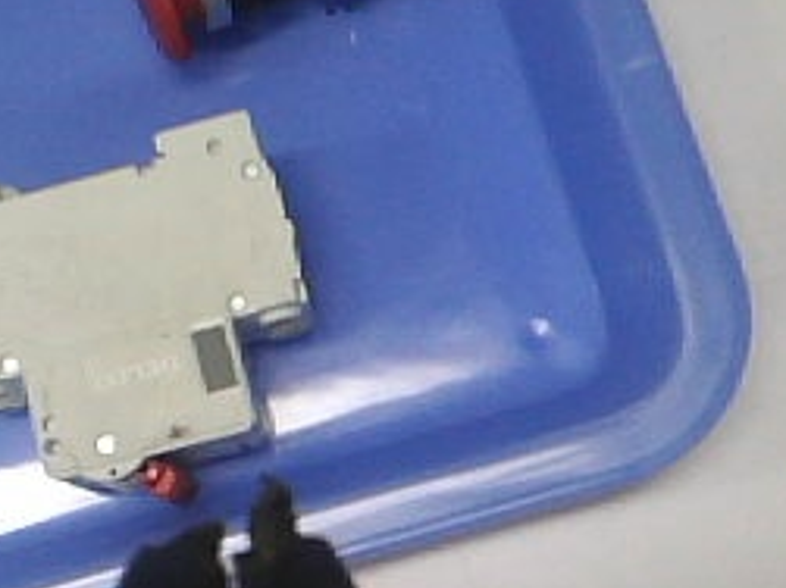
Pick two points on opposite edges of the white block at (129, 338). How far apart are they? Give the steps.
True size ~ 6.1 cm
Endpoints: (85, 177), (162, 454)
Size in pixels = sqrt((162 - 85)**2 + (454 - 177)**2) = 288 px
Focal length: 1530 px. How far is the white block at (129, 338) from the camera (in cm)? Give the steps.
Depth = focal length * true size / size in pixels = 1530 * 6.1 / 288 = 32.4 cm
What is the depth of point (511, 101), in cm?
35.0
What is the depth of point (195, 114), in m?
0.357
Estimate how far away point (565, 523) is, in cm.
33.2
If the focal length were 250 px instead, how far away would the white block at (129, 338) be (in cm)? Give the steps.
Depth = focal length * true size / size in pixels = 250 * 6.1 / 288 = 5.3 cm
